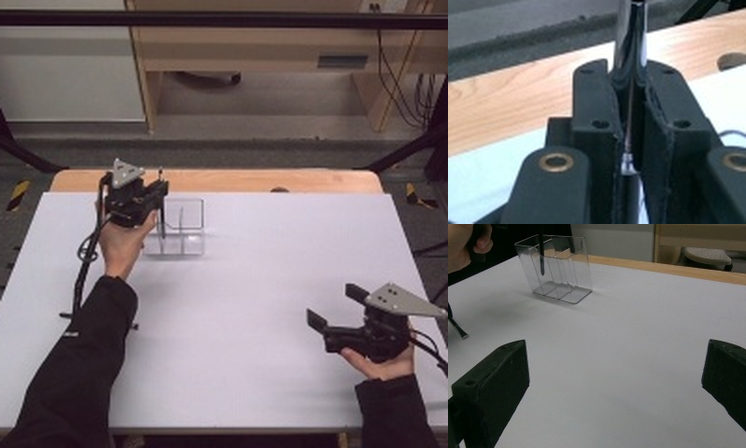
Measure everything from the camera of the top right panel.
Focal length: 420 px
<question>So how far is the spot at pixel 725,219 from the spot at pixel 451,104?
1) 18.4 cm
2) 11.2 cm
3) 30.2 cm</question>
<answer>3) 30.2 cm</answer>
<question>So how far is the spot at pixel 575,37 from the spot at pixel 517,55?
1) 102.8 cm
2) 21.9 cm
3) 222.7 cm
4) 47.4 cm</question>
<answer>2) 21.9 cm</answer>
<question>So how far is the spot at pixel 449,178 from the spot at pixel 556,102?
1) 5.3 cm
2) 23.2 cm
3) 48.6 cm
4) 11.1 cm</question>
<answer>4) 11.1 cm</answer>
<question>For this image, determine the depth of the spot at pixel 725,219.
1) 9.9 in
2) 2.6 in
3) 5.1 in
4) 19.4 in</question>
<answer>2) 2.6 in</answer>
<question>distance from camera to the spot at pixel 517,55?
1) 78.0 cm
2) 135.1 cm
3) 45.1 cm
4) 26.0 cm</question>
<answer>2) 135.1 cm</answer>
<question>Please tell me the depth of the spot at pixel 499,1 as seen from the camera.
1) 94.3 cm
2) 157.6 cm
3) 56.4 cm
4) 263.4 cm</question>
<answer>2) 157.6 cm</answer>
